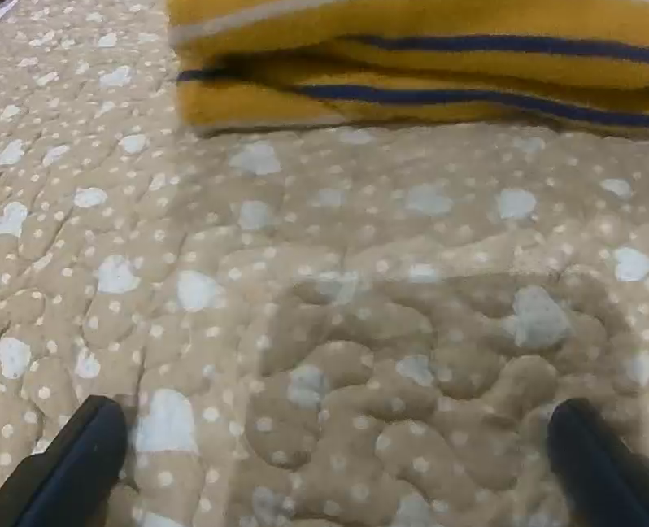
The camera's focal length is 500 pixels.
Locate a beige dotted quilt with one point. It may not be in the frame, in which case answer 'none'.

(345, 295)

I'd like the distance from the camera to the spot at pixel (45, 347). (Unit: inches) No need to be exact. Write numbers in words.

five inches

